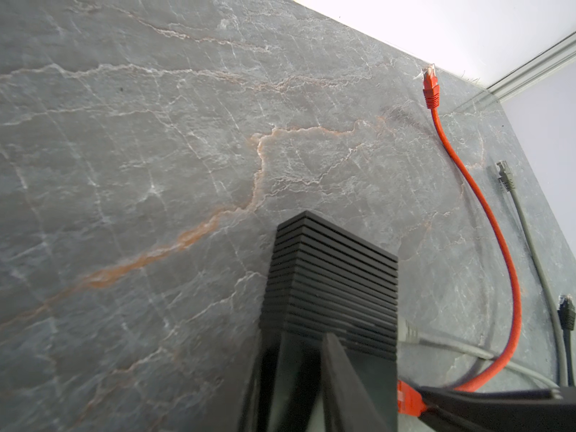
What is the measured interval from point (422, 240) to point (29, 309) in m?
0.236

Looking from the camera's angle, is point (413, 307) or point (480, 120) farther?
point (480, 120)

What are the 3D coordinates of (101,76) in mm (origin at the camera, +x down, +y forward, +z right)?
(-60, 111, -86)

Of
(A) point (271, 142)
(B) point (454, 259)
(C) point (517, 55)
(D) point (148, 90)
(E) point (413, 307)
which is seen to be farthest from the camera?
(C) point (517, 55)

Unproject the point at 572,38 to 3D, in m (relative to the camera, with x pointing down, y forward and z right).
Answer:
(-0.314, 0.456, 0.539)

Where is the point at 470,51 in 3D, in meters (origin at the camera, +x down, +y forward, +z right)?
(-0.263, 0.413, 0.312)

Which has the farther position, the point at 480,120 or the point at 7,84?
the point at 480,120

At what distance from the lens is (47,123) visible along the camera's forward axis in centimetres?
9.5

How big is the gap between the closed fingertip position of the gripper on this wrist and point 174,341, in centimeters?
4.4

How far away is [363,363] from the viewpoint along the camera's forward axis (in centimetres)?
10.4

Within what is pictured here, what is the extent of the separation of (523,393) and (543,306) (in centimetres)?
27.4

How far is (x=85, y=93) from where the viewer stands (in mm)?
105

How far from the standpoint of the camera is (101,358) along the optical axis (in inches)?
3.32

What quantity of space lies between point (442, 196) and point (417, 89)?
0.134m

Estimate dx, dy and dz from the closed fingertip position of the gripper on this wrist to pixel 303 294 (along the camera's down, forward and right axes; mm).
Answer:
(-20, 5, 8)

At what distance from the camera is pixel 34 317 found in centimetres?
7.9

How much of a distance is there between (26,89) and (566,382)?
0.484 meters

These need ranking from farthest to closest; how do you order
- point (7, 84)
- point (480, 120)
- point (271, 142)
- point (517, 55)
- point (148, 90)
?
point (517, 55)
point (480, 120)
point (271, 142)
point (148, 90)
point (7, 84)

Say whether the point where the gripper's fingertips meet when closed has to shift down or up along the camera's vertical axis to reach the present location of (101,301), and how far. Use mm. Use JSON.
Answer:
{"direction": "up", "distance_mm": 20}

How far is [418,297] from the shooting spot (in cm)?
18.2

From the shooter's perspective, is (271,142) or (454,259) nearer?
(271,142)

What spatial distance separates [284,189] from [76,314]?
10.6 centimetres

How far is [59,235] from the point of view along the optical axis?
0.088 m

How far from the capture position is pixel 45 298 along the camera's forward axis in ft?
0.267

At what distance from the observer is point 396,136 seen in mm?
237

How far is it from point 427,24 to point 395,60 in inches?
3.93

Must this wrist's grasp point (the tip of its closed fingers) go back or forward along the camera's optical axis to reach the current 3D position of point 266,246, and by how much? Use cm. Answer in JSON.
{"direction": "forward", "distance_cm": 3.4}
